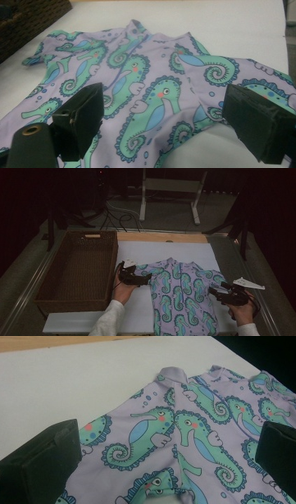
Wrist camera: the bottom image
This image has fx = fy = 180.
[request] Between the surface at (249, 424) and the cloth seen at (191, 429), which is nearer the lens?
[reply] The cloth seen at (191, 429)
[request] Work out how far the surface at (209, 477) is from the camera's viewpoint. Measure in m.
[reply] Roughly 0.20 m
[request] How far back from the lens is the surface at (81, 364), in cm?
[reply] Roughly 28 cm
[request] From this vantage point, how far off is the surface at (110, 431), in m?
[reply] Roughly 0.21 m
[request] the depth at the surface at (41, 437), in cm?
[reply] Roughly 7 cm
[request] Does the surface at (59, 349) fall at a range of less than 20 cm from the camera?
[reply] No
